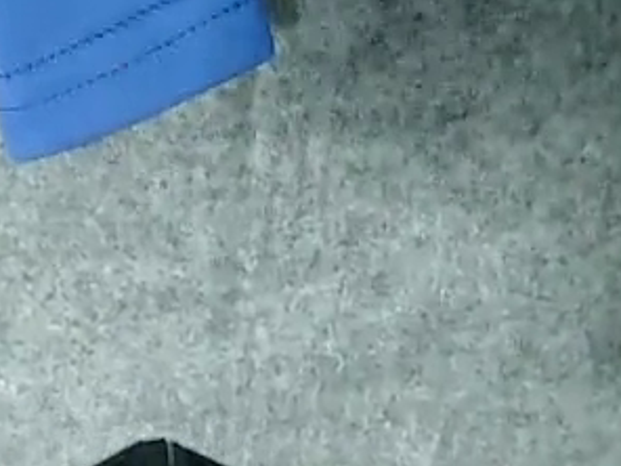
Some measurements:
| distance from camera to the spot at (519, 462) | 22 centimetres |
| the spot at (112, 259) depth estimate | 20 centimetres |
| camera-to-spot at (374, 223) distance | 20 centimetres |
